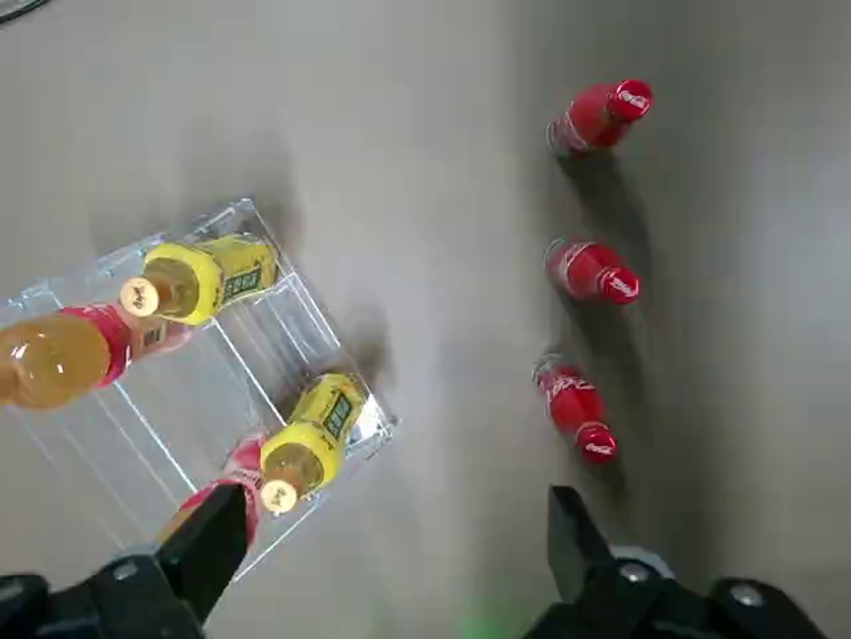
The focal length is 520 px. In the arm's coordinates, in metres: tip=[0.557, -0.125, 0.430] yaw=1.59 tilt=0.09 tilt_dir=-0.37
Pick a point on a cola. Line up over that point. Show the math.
Cola: pixel (592, 266)
Where the gripper would land: (439, 292)
Offset right in the image ≈ 0.131 m
Offset up in the image ≈ 0.040 m
Image right, in the arm's axes = (cos(yaw), sin(yaw)) = (cos(1.59), sin(1.59)) = (-0.019, 1.000)
Image up, in the arm's axes = (-sin(yaw), cos(yaw)) = (-1.000, -0.019)
Move = offset right × image right + offset up × image up = 0.131 × (-0.019, 1.000) + 0.040 × (-1.000, -0.019) = (-0.042, 0.130) m
Target = tip + move = (0.557, -0.125) + (-0.042, 0.130) = (0.515, 0.005) m
Distance to move = √((-0.042)² + 0.130²) = 0.137 m
Lined up already (within 0.02 m)? 0.137 ≥ 0.02, so no
